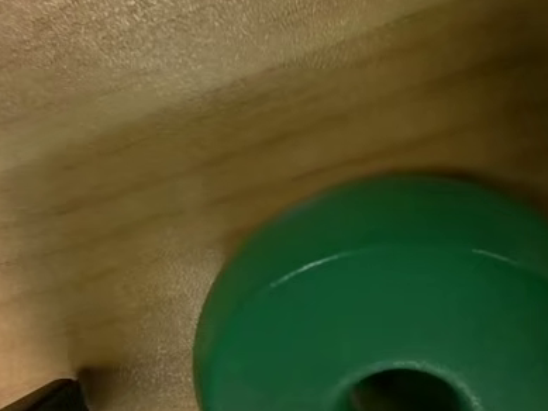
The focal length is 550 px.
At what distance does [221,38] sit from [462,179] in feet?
0.120

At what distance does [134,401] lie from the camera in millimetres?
100

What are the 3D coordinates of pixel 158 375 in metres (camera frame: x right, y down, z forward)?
(-0.020, 0.029, 0.097)

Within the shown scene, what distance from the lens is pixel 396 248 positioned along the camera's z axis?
0.194ft

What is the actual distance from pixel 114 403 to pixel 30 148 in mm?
48

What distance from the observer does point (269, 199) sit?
0.260 feet

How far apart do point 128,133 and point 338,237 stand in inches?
1.32

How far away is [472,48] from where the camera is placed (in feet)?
0.218

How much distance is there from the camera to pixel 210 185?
0.261 feet

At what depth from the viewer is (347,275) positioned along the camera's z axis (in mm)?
61

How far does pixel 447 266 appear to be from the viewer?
59 mm

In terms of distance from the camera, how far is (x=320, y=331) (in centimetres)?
6.5

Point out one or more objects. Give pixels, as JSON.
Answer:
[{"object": "dark green ring", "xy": [297, 353]}]

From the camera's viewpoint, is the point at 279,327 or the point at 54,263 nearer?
the point at 279,327

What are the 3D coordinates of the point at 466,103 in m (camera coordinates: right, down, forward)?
(0.025, -0.013, 0.070)

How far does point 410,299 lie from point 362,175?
0.021 m
